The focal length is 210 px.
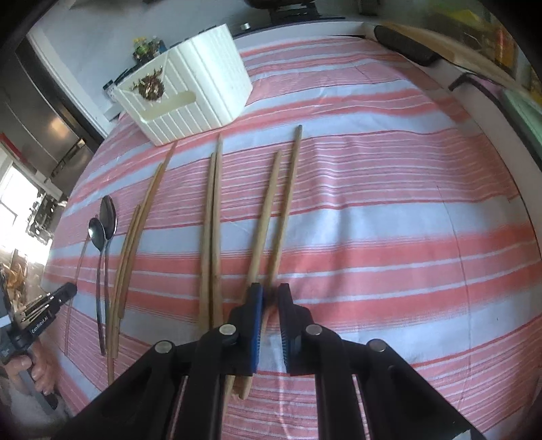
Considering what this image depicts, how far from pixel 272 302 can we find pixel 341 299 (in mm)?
42

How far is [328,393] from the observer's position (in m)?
0.046

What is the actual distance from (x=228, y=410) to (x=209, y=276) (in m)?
0.098

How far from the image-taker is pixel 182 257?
0.528 ft

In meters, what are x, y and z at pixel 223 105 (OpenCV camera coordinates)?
(-0.053, -0.154, 0.211)

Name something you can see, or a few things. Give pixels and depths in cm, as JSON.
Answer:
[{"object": "cream slatted holder box", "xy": [196, 98], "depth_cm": 19.5}]

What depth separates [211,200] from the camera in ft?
0.583

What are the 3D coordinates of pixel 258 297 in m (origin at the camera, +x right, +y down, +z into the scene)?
(-0.005, 0.034, 0.108)

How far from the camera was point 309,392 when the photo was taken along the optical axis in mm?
93

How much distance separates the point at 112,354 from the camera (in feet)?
0.436

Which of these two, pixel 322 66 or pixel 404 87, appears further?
pixel 322 66

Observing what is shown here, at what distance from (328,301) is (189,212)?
5.49 inches

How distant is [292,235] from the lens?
14.2cm

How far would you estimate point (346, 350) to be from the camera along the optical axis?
65 millimetres

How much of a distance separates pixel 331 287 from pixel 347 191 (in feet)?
0.234

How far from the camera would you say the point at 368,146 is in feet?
0.514

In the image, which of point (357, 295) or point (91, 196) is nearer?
point (357, 295)

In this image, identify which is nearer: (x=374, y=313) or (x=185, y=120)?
(x=374, y=313)
